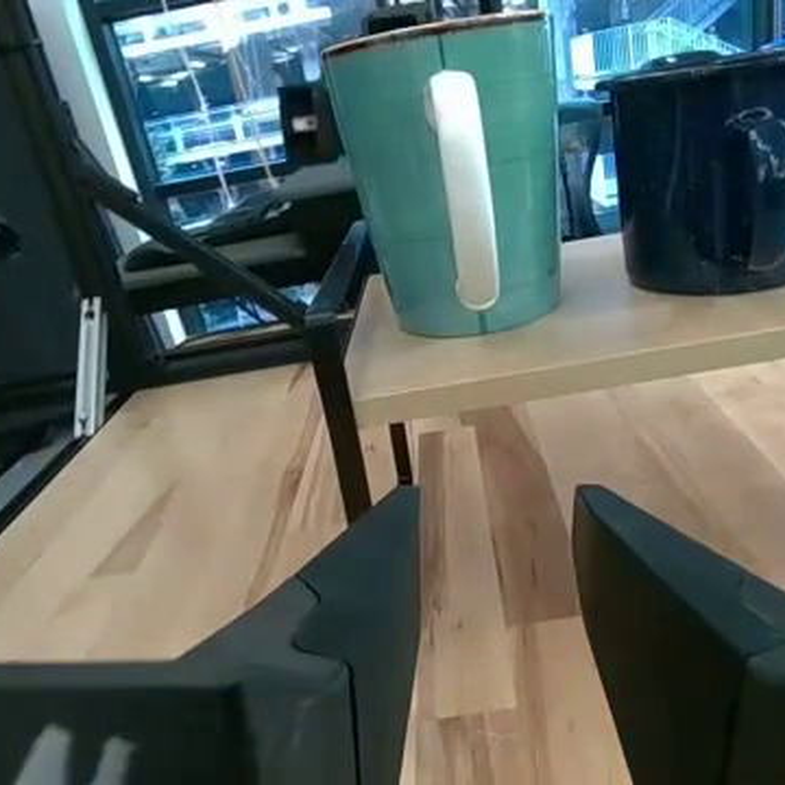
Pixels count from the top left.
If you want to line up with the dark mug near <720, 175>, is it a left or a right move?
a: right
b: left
a

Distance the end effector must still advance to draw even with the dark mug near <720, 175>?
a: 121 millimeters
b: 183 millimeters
b

